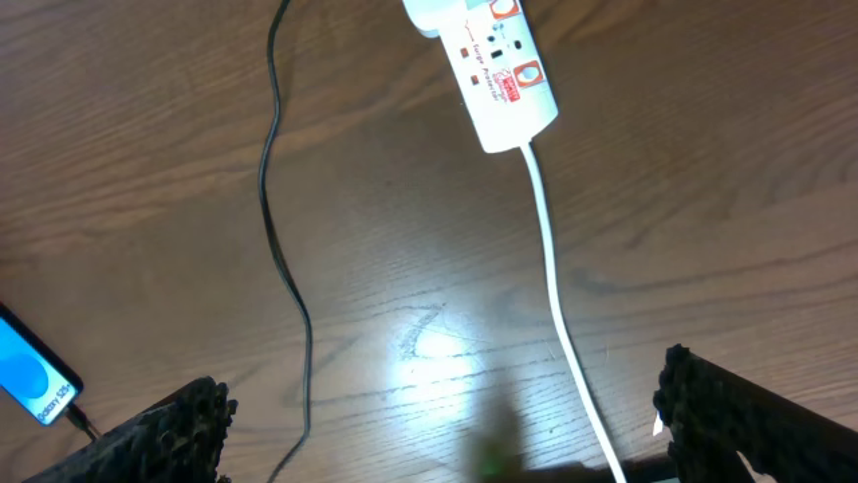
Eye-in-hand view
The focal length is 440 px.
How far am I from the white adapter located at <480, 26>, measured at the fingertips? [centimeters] 30.8 cm
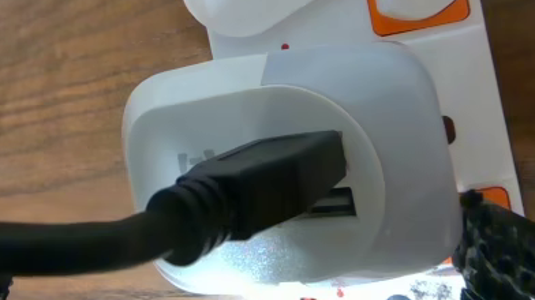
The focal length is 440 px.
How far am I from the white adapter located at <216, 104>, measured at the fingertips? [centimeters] 3.4 cm
